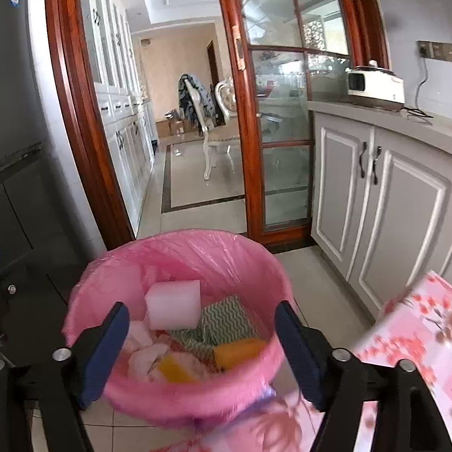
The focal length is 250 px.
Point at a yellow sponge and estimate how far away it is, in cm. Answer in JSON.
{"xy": [238, 349], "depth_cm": 24.6}
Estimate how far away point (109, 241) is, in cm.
115.1
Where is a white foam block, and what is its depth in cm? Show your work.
Pixel: (173, 304)
Edge pixels: (146, 307), (200, 304)
Apparent span = √((200 - 146)² + (307 - 304)²) = 54 px
True span ≈ 7.2 cm
Distance from the camera = focal length × true span / apparent span = 250 × 7.2 / 54 = 33.3 cm
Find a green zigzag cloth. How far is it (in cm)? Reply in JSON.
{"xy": [226, 324], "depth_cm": 31.9}
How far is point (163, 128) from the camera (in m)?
4.873
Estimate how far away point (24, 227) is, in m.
0.634
